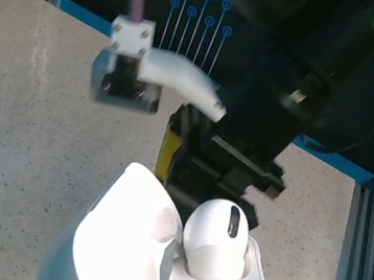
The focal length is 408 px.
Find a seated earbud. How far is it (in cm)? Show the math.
Location: (212, 238)
Endpoints: (183, 240), (247, 240)
Apparent size = 247 - 183 = 64 px
Physical size ≈ 1.4 cm
Depth = focal length · physical size / apparent size = 408 · 1.4 / 64 = 8.9 cm
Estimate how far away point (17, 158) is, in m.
0.459
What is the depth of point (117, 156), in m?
0.522
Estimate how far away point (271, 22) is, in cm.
20.6
